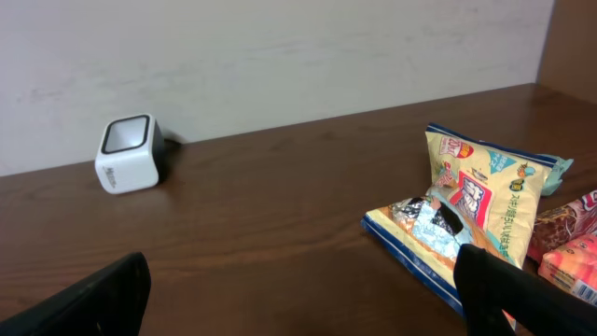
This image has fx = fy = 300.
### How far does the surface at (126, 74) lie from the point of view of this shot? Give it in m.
Estimated at 0.53 meters.

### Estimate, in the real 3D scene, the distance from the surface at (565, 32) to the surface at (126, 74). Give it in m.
They're about 0.77 meters apart.

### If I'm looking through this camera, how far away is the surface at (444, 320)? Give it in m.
About 0.24 meters from the camera.

